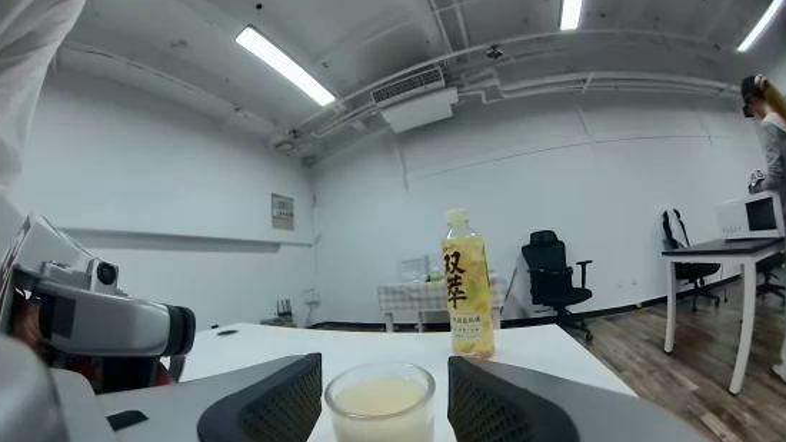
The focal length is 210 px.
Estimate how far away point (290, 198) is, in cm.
335.2
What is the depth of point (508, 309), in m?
2.353
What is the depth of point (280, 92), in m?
2.273
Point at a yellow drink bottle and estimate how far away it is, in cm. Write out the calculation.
Location: (462, 248)
Edges: (446, 285), (488, 281)
Span in pixels = √((488 - 446)² + (285 - 281)²) = 42 px
Physical span ≈ 5.4 cm
Distance = focal length · physical span / span in pixels = 210 · 5.4 / 42 = 27.0 cm
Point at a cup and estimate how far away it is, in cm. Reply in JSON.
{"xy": [380, 405], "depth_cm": 8.8}
